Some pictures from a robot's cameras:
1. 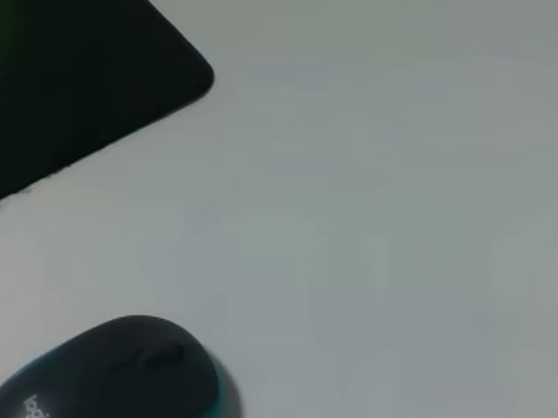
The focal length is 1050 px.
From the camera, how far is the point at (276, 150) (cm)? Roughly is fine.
49cm
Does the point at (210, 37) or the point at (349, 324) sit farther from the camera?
The point at (210, 37)
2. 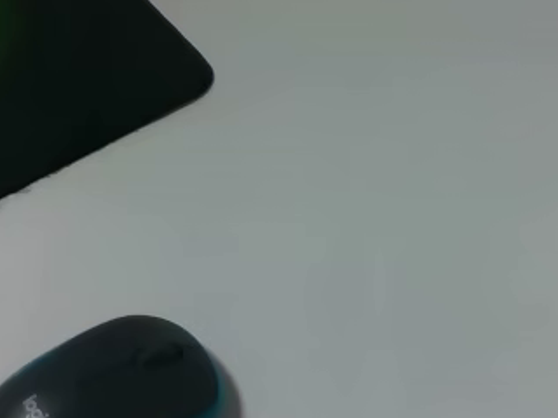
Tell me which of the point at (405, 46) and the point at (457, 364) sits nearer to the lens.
The point at (457, 364)
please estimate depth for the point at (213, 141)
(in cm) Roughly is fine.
50cm
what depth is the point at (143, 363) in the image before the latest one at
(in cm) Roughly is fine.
39cm
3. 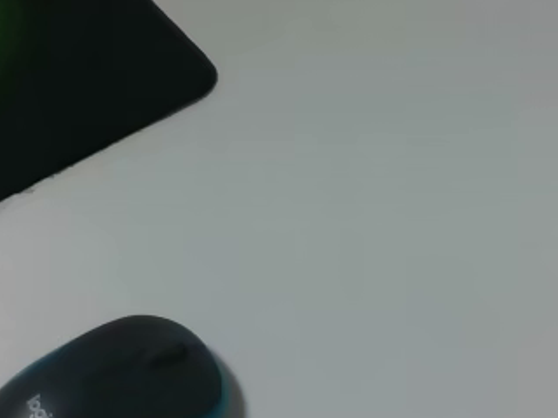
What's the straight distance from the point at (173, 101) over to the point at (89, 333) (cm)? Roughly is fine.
15cm
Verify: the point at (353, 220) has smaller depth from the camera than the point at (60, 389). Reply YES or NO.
NO
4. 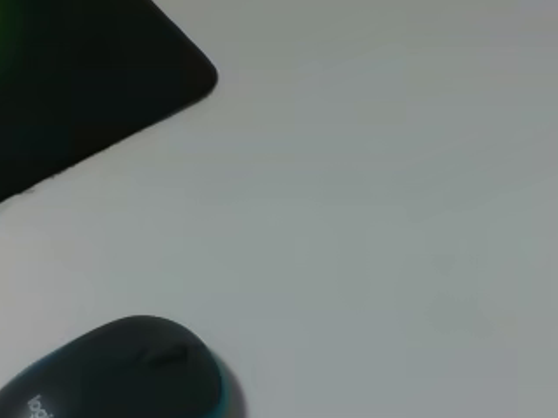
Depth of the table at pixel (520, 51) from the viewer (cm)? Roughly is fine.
52cm
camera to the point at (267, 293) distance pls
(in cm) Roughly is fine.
44cm
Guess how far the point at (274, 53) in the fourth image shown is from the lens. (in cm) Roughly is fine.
53cm
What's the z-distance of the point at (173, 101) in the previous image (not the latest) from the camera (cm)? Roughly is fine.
51cm
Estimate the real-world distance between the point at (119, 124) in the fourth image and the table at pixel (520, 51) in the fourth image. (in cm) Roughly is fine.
20cm
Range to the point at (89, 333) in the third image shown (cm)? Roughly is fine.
40cm
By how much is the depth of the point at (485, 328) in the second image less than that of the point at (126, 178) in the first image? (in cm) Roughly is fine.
7cm
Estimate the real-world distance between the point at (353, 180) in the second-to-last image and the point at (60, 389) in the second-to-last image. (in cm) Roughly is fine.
17cm
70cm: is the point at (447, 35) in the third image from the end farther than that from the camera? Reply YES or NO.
NO
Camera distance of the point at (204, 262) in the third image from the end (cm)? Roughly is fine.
45cm
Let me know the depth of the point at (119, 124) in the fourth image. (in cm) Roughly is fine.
51cm
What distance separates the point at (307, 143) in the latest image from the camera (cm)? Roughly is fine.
49cm
